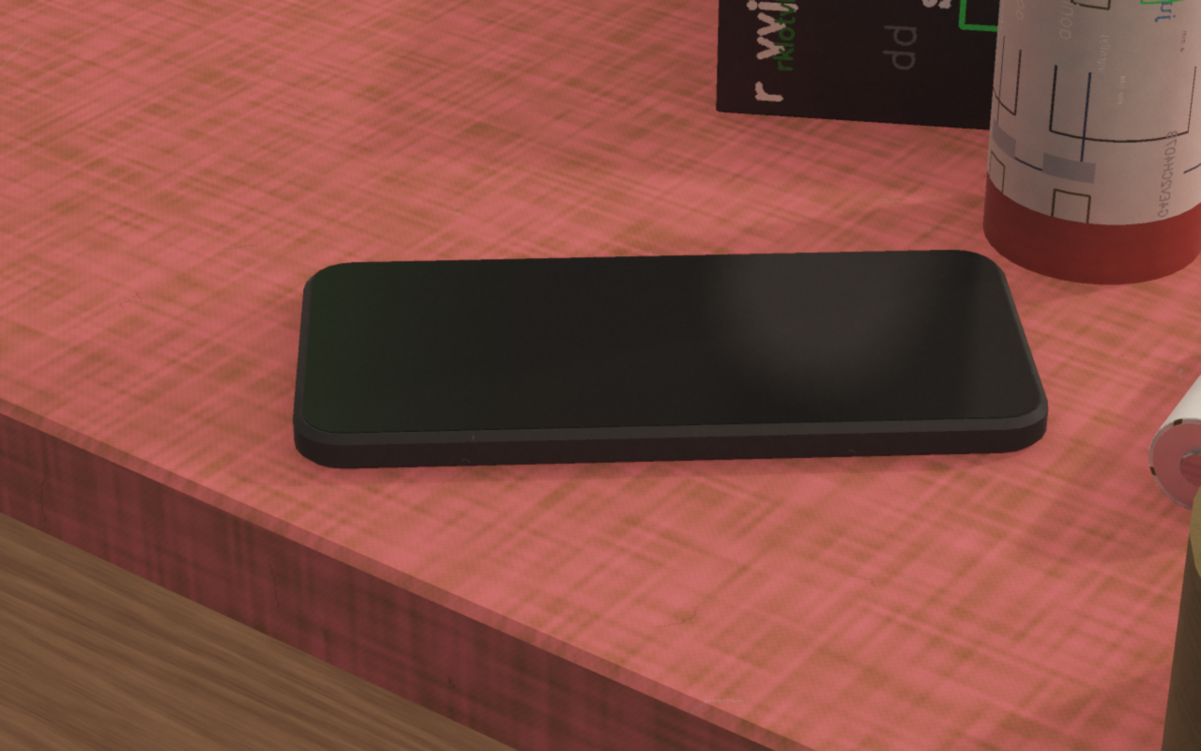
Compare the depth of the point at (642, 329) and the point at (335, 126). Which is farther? The point at (335, 126).
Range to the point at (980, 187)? Approximately 68.0 centimeters.
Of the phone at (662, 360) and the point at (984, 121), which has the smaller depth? The phone at (662, 360).
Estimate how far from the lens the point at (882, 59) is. Approximately 69.9 centimeters.
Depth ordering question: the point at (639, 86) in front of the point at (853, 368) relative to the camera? No.
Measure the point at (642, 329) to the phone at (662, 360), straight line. Approximately 1.3 centimeters.
